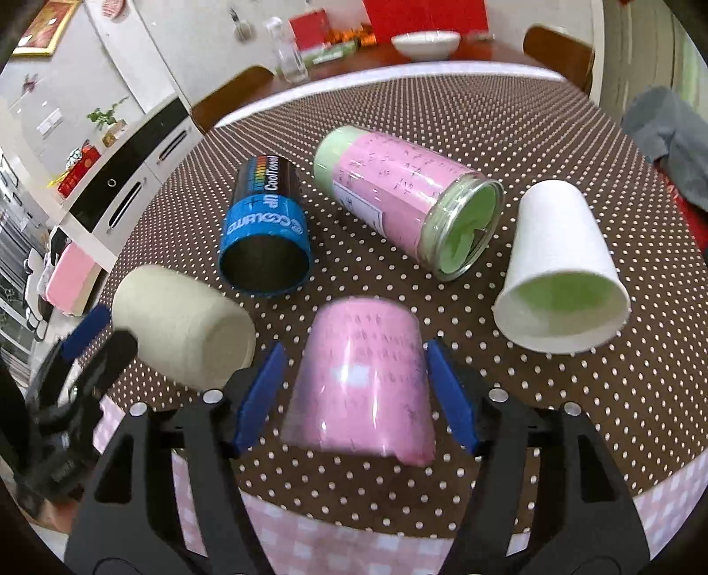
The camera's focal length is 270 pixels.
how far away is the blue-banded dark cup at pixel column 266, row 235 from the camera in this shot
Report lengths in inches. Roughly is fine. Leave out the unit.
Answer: 6
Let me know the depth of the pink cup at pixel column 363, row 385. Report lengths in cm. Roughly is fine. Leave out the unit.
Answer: 8
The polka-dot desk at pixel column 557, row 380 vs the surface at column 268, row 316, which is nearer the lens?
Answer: polka-dot desk at pixel column 557, row 380
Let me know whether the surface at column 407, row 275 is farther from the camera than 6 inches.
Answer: yes
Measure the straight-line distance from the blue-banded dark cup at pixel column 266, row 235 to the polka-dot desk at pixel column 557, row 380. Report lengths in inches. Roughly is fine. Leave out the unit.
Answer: 8
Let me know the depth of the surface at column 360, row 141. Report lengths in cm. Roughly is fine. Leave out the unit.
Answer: 17
